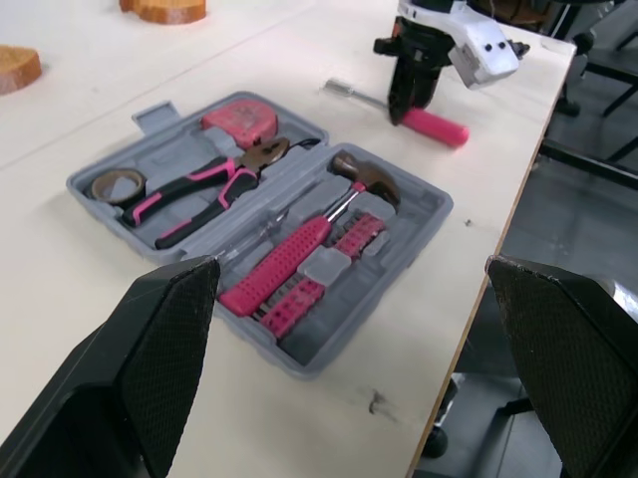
Compared with the tape roll @ (121, 188), the pliers @ (240, 171) sits to the right in the photo.
For the tape roll @ (121, 188) to get to the tool case @ (297, 188), it must be dragged across the image to the right.
For the hammer @ (280, 264) to get to the tape roll @ (121, 188), it must be dragged across the image to the left.
Toward the hammer @ (280, 264), the tool case @ (297, 188) must move in the image in this vertical direction: down.
In image terms, the vertical direction the hammer @ (280, 264) must move to reach the tape roll @ (121, 188) is up.
